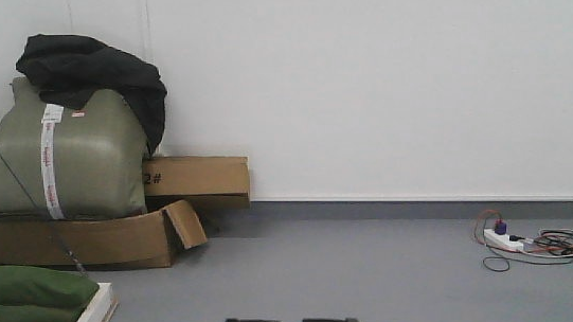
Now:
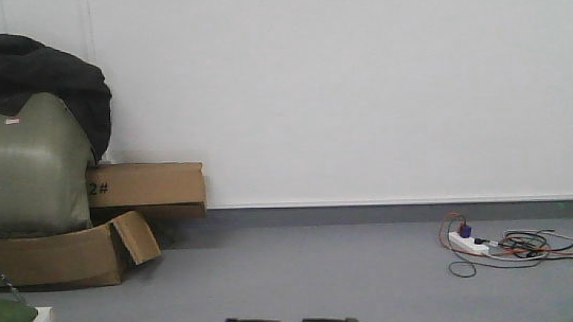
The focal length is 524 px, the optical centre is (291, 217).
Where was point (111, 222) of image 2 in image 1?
[164, 209]
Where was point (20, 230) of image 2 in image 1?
[83, 213]
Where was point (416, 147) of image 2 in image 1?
[454, 146]
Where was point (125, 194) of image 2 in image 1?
[176, 184]
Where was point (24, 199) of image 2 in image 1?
[88, 185]
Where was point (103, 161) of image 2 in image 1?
[156, 154]
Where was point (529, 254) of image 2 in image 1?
[563, 252]
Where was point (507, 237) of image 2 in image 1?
[543, 235]
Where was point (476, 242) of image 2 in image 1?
[511, 238]
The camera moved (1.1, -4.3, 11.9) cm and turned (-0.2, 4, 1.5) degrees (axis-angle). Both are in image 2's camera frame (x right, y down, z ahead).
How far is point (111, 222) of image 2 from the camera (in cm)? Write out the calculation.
In image 1: (164, 209)
Lens distortion: small
Corrected for the turn = (164, 209) rotated by (0.2, -4, -1.5) degrees = (124, 211)
Shift in x = 124 - 111 = 13 px
Pixels from centre = 124 - 291 = -167 px
Depth = (focal length * move right - pixels from centre * move ahead) / shift = (524 * 1.1 - (-167) * 11.9) / 13 = (576.4 - (-1987.3)) / 13 = 2563.7 / 13 = 197.2 cm
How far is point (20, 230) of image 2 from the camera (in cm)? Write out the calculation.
In image 1: (83, 213)
Lens distortion: small
Corrected for the turn = (83, 213) rotated by (0.2, -4, -1.5) degrees = (39, 217)
Shift in x = 39 - 20 = 19 px
Pixels from centre = 39 - 291 = -252 px
Depth = (focal length * move right - pixels from centre * move ahead) / shift = (524 * 1.1 - (-252) * 11.9) / 19 = (576.4 - (-2998.8)) / 19 = 3575.2 / 19 = 188.2 cm
